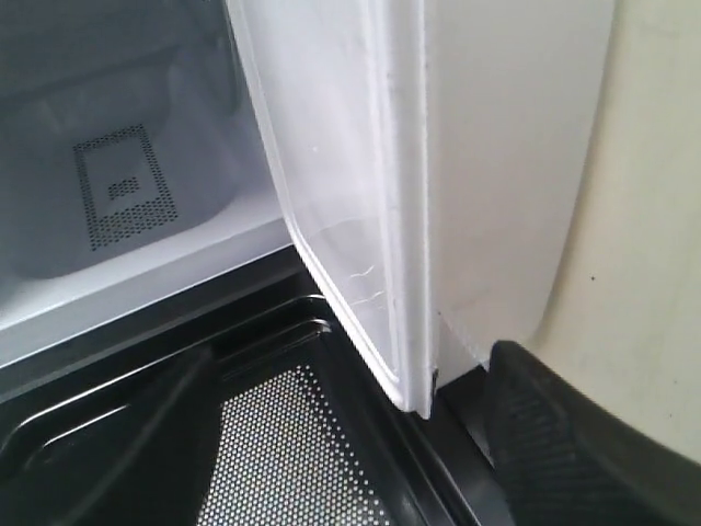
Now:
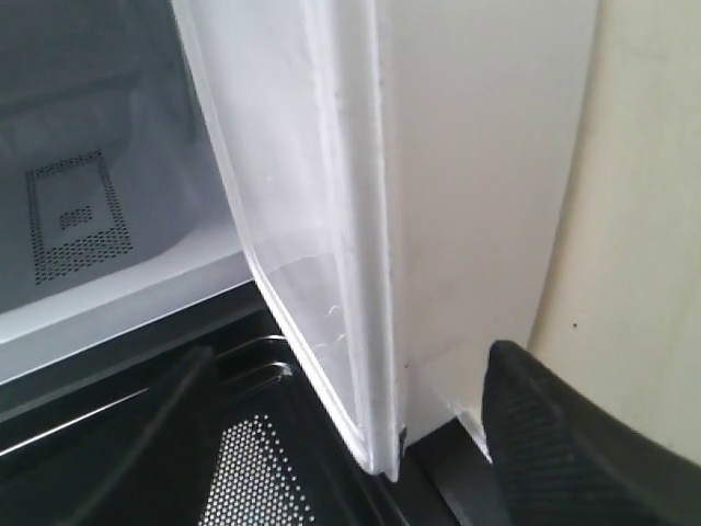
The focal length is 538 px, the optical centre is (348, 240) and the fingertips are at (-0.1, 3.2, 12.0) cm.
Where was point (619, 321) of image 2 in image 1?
[633, 273]
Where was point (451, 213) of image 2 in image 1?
[482, 176]
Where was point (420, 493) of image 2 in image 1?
[449, 431]
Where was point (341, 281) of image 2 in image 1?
[383, 238]
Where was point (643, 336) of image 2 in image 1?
[654, 286]
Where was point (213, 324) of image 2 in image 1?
[255, 286]
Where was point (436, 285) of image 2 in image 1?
[467, 241]
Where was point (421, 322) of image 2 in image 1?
[453, 275]
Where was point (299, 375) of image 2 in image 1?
[338, 330]
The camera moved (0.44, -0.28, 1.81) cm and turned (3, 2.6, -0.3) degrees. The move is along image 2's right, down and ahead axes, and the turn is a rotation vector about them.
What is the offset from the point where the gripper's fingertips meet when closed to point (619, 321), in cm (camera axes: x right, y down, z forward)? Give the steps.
In image 1: (633, 273)
Lens distortion: small
With the camera's turn undone = (633, 273) rotated by (-3, -2.6, 0.3) degrees = (603, 302)
Disparity in y = 302 - 321 = -19 px
Pixels from centre = 302 - 240 = 62 px
Depth = (focal length × move down - pixels from centre × move ahead) / disparity = (538 × (-0.28) - 62 × 1.81) / (-19) = (-150.64 - 112.22) / (-19) = -262.86 / (-19) = 13.8 cm
Right of the camera = (x - centre x) × depth / focal length = (619 - 348) × 13.8 / 538 = 7.0 cm
Down from the camera = (y - centre y) × depth / focal length = (321 - 240) × 13.8 / 538 = 2.1 cm
From the fingertips = (right, down, depth) - fingertips = (7.0, 2.1, 13.8) - (-0.1, 3.2, 12.0) = (7.1, -1.1, 1.8) cm
Would the fingertips close on that exact spot? no
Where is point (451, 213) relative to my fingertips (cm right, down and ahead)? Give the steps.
In image 1: (482, 176)
Lens distortion: small
With the camera's turn undone = (482, 176) rotated by (-3, -2.6, 0.3) degrees = (456, 206)
Disparity in y = 206 - 213 = -7 px, too small to triangulate
Depth ≈ 12.4 cm
Right of the camera = (x - centre x) × depth / focal length = (451 - 348) × 12.4 / 538 = 2.4 cm
Down from the camera = (y - centre y) × depth / focal length = (213 - 240) × 12.4 / 538 = -0.6 cm
From the fingertips = (right, down, depth) - fingertips = (2.4, -0.6, 12.4) - (-0.1, 3.2, 12.0) = (2.5, -3.8, 0.4) cm
Would the fingertips close on that exact spot? no
